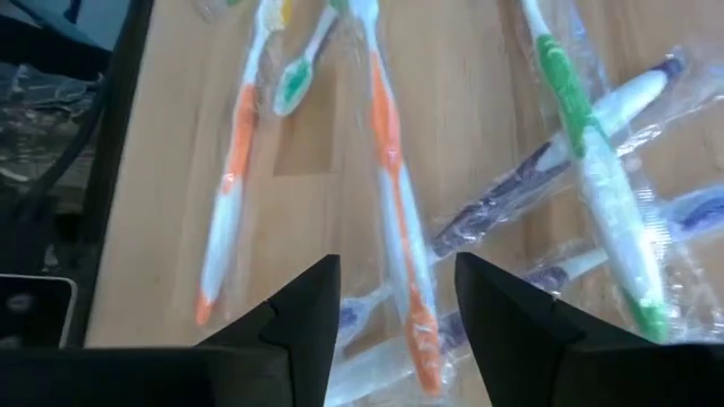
How far is the orange-handled toothbrush located at [396, 215] displaced vertically from the end effector's aim, in the end effector frame?
0.004 m up
Still short of the orange-handled toothbrush located at [396, 215] after the jaws advance 0.06 m straight ahead? (Y/N)
N
